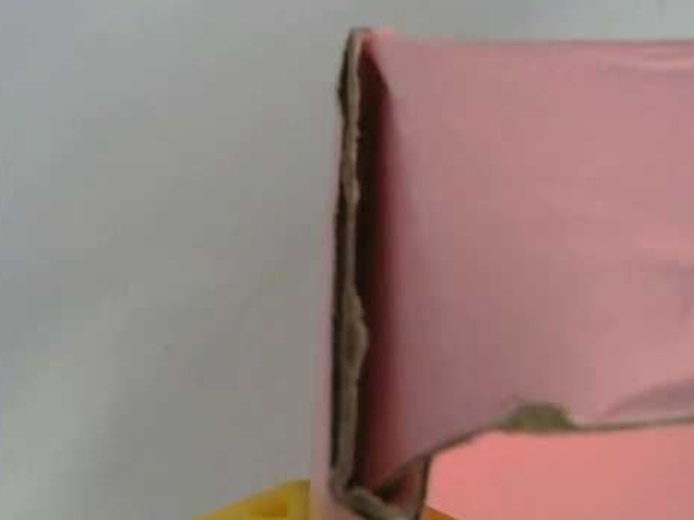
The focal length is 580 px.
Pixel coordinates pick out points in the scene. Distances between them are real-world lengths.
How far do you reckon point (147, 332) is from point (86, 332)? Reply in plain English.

A string stretched from point (147, 332) to point (86, 332) would measure 3.0 centimetres.

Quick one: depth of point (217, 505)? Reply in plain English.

From the viewpoint of this photo, point (217, 505) is 24.8 centimetres away.

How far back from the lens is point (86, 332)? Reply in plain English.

Relative to the camera, point (86, 332) sits at a depth of 26.6 centimetres.

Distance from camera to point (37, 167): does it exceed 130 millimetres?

yes

